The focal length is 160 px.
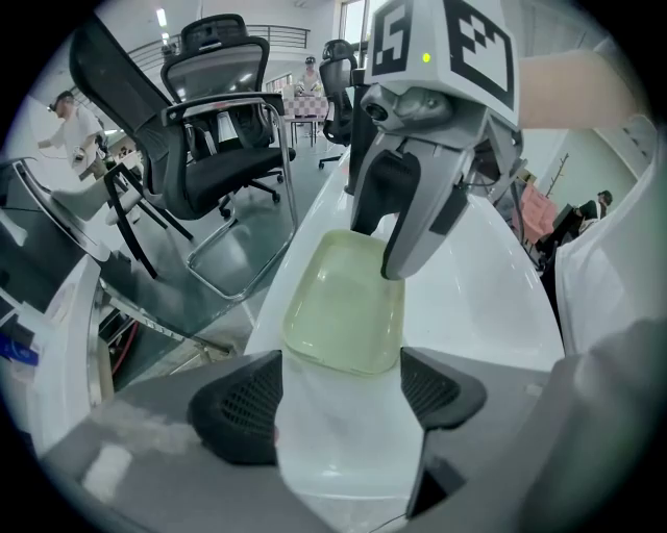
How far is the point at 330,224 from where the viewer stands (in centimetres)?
18.4

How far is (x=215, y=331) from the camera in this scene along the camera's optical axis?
1.922ft

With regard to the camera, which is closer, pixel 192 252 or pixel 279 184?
pixel 192 252

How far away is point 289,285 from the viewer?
0.438 ft

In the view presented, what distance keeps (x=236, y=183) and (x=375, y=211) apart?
46.2 cm

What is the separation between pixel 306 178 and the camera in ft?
4.322

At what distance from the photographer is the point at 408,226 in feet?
0.287

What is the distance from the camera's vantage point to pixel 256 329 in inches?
4.30

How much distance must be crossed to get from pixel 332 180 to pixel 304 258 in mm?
173

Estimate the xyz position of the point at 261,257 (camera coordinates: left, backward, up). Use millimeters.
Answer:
(385, -742, 71)

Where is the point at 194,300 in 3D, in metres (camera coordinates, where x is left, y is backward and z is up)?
(0.658, -0.568, -0.132)

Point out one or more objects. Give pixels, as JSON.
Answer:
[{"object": "black office chair", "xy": [225, 125]}]

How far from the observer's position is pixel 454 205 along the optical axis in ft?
0.239

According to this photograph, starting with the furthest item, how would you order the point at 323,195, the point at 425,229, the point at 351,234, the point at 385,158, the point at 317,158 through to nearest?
the point at 317,158 → the point at 323,195 → the point at 351,234 → the point at 385,158 → the point at 425,229

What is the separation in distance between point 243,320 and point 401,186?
829mm

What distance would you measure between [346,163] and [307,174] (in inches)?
52.40

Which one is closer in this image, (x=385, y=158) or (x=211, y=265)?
(x=385, y=158)

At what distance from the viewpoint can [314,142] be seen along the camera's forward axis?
2159mm
